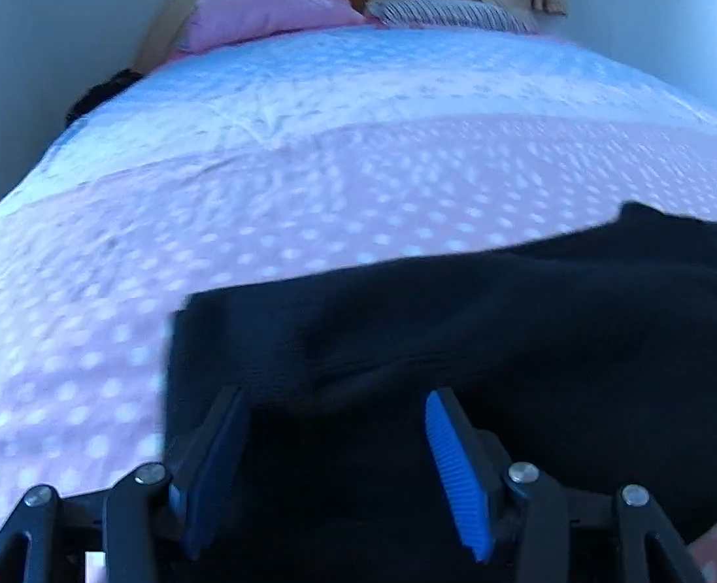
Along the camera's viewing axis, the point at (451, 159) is 10.9in out.
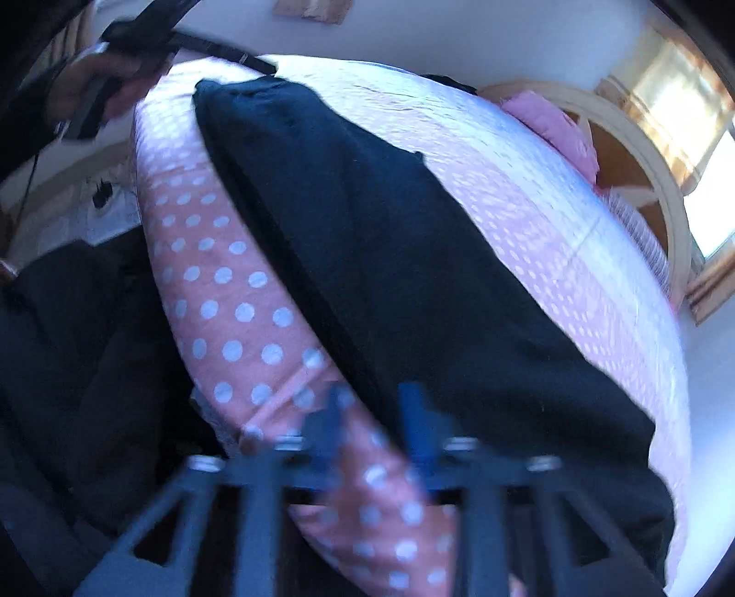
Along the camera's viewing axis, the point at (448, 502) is 2.3in out.
